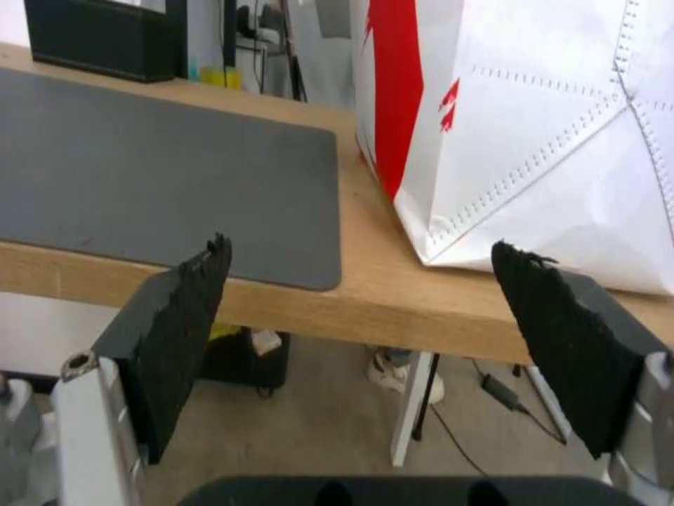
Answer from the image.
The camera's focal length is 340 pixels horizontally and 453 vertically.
I want to know how far the spot at (26, 337) is from the camera.
A) 2.224 metres
B) 1.035 metres
C) 4.781 metres
D) 10.275 metres
B
I want to know how far the spot at (505, 405) is from the camera.
A) 2.466 metres
B) 1.317 metres
B
I want to know how far the spot at (544, 193) is from the camera.
A) 0.211 metres
B) 0.140 metres
A
